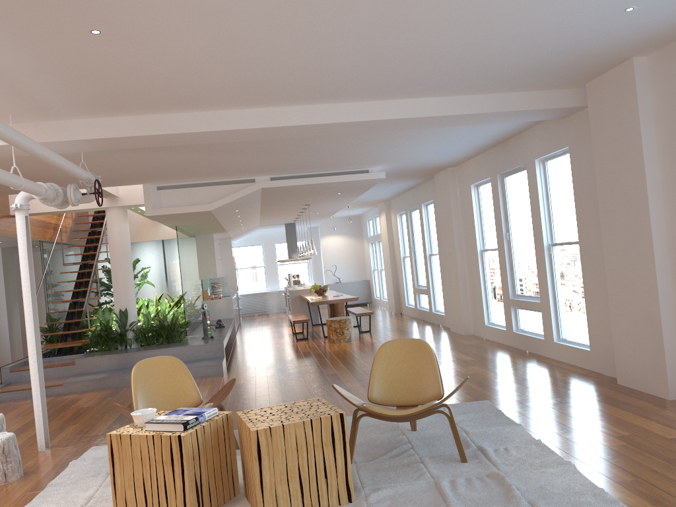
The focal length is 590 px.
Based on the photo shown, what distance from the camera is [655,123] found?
476 cm

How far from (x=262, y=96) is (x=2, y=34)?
202cm

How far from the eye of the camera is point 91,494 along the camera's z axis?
385 cm

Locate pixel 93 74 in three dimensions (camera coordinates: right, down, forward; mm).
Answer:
(-1642, -1203, 3930)

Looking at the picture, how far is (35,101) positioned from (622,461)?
15.5ft

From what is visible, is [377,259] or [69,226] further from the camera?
[377,259]

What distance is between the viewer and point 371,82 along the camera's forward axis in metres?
4.73

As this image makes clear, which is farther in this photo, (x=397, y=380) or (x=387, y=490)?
(x=397, y=380)

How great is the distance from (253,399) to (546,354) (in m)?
3.49

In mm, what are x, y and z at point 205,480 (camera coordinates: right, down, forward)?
(-757, 1300, 3347)

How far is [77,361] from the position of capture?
835cm

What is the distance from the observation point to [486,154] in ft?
26.7

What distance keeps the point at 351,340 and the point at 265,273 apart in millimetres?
8569

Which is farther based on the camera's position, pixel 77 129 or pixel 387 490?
pixel 77 129

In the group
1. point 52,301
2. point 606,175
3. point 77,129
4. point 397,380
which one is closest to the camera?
point 397,380

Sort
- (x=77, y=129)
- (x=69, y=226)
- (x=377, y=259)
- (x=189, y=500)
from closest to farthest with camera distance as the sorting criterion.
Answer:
(x=189, y=500) → (x=77, y=129) → (x=69, y=226) → (x=377, y=259)

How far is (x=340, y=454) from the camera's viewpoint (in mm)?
3327

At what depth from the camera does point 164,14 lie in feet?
10.3

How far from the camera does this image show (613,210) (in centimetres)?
522

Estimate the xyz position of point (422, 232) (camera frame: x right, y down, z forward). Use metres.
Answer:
(1.68, -0.42, 11.59)

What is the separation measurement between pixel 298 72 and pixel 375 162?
3974 millimetres

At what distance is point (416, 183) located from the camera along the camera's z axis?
36.7 feet

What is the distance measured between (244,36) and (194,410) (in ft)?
7.53
